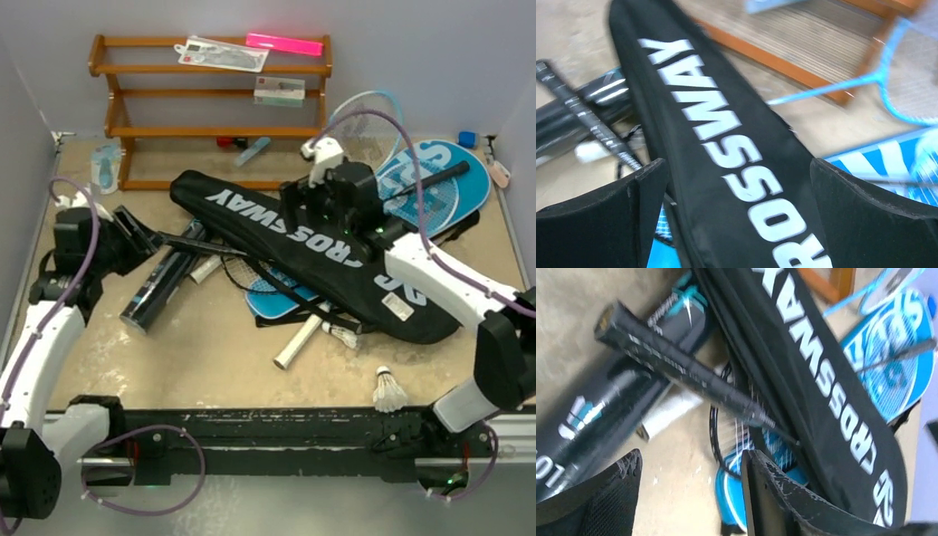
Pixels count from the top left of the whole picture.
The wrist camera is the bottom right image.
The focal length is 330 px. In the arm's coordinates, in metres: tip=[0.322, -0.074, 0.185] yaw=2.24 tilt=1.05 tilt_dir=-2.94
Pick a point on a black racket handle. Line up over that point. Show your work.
Black racket handle: pixel (678, 364)
Going straight down, the gripper lands at: (604, 442)
Offset right in the picture ≈ 0.044 m
Offset up in the picture ≈ 0.058 m
Picture right, in the arm's axes = (cos(yaw), sin(yaw)) = (cos(2.24), sin(2.24)) = (-0.620, 0.784)
Picture up, in the arm's axes = (-sin(yaw), cos(yaw)) = (-0.784, -0.620)
Move = offset right · picture right + offset up · picture up = 0.044 · (-0.620, 0.784) + 0.058 · (-0.784, -0.620) = (-0.073, -0.001) m
Target = tip + move = (0.322, -0.074) + (-0.073, -0.001) = (0.249, -0.075) m
Distance to move = √((-0.073)² + (-0.001)²) = 0.073 m
Already lined up (within 0.02 m)? 0.073 ≥ 0.02, so no
